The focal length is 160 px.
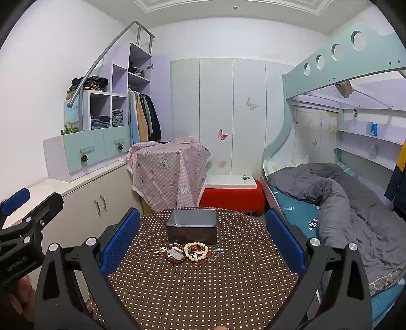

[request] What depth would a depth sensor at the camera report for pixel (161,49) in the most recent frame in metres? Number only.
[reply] 1.59
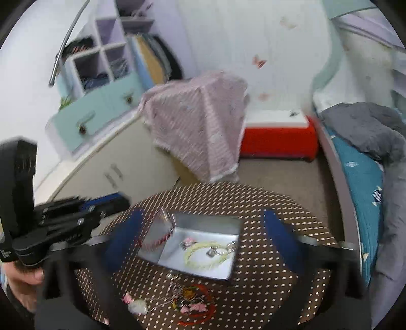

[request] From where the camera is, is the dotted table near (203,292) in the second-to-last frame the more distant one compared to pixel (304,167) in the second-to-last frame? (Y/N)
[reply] N
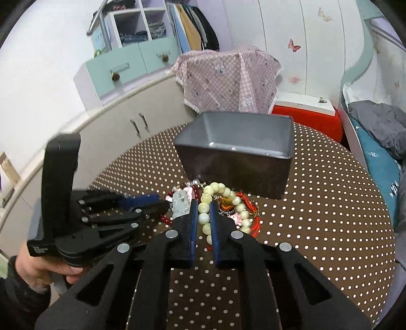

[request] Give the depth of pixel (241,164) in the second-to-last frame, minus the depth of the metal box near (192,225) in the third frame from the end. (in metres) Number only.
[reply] 1.04
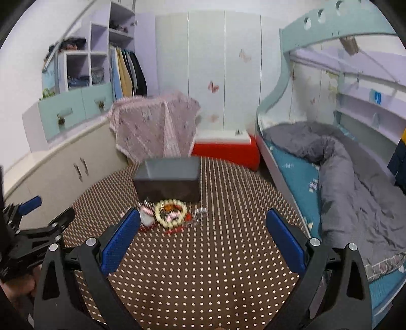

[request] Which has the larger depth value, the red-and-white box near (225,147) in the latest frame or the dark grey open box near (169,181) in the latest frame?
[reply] red-and-white box
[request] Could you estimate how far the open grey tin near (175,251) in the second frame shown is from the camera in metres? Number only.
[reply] 0.25
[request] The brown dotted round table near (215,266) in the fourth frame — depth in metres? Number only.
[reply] 0.21
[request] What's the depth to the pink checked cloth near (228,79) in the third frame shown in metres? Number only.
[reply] 0.83
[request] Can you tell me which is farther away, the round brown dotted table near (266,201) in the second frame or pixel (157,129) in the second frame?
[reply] pixel (157,129) in the second frame
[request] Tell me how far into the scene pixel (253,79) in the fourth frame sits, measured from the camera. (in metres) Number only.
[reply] 1.44
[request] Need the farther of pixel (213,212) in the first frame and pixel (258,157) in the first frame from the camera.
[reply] pixel (258,157) in the first frame
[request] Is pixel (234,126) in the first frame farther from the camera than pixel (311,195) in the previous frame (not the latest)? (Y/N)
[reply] Y
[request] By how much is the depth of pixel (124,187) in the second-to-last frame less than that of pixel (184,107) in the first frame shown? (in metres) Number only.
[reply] 1.51
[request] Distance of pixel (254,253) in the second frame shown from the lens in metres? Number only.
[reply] 0.22
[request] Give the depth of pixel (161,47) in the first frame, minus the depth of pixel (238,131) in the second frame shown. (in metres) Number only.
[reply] 0.36
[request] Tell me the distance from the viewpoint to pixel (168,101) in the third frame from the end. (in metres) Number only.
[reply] 0.90
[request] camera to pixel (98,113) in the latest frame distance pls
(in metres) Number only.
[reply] 0.96
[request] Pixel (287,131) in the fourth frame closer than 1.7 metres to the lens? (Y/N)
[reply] Y
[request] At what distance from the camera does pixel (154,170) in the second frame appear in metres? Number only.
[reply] 1.12
